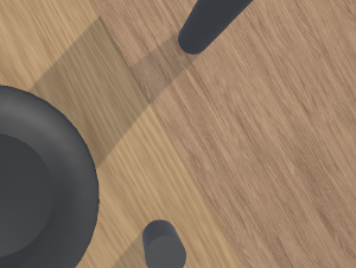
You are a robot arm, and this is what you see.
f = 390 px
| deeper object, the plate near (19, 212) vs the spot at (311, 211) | spot at (311, 211) |
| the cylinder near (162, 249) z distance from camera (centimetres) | 27.7 |
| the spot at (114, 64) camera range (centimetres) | 31.9 |
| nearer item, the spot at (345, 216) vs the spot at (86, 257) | spot at (86, 257) |
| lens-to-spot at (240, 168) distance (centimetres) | 115.9 |
